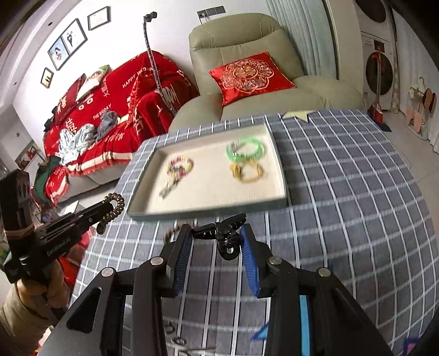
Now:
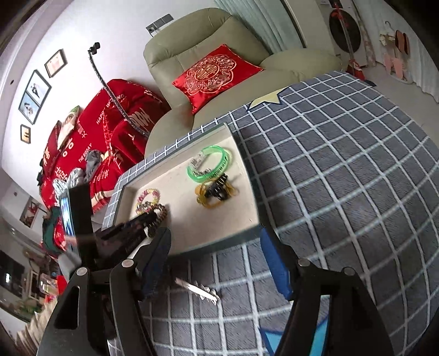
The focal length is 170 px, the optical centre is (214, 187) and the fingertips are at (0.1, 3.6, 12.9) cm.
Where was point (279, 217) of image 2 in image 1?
[295, 200]
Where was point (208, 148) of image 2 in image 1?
[246, 138]
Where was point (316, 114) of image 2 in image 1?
[334, 140]
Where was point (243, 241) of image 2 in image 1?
[266, 209]
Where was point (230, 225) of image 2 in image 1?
[258, 195]
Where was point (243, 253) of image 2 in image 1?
[265, 218]
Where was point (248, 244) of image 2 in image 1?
[270, 213]
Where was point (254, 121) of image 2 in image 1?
[285, 130]
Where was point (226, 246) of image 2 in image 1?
[251, 210]
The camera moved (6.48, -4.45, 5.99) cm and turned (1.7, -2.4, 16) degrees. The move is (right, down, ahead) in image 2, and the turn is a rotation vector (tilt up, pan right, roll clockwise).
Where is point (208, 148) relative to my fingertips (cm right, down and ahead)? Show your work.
In image 1: (246, 138)
Lens distortion: small
Corrected for the turn = (246, 138) rotated by (-1.7, 2.4, -16) degrees = (239, 135)
Parallax in x = 239 - 208 = 31 px
Pixels from centre = 239 - 214 = 25 px
Depth = (focal length · move right - pixels from centre · move ahead) / parallax = (170 · 6.48 - 25 · 5.99) / 31 = (1101.6 - 149.75) / 31 = 951.85 / 31 = 30.7 cm
Right of the camera ≈ -1.2 cm
Down from the camera ≈ -7.2 cm
From the fingertips = (right, down, depth) - fingertips = (-1.2, -7.2, 30.7) - (0.1, 3.6, 12.9) = (-1.3, -10.8, 17.8) cm
Between the fingers? no
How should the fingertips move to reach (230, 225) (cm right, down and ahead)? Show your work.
In image 1: (258, 195)
Lens distortion: small
Corrected for the turn = (258, 195) rotated by (-1.7, 2.4, -16) degrees = (267, 187)
Parallax in y = 187 - 225 = -38 px
Pixels from centre = 187 - 187 = 0 px
Depth = (focal length · move down - pixels from centre · move ahead) / parallax = (170 · (-4.45) - 0 · 5.99) / (-38) = (-756.5 - 0) / (-38) = -756.5 / (-38) = 19.9 cm
Right of the camera ≈ 1.9 cm
Down from the camera ≈ 4.6 cm
From the fingertips = (right, down, depth) - fingertips = (1.9, 4.6, 19.9) - (0.1, 3.6, 12.9) = (1.8, 1.0, 7.0) cm
Between the fingers? no
